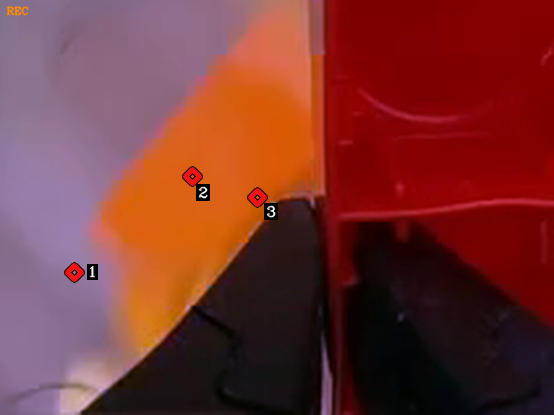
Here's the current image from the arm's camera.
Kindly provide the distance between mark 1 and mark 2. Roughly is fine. That's roughly 79 mm.
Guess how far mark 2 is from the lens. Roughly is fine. Depth: 247 mm.
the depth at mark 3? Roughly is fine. It's about 240 mm away.
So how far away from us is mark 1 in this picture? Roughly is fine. Around 302 mm.
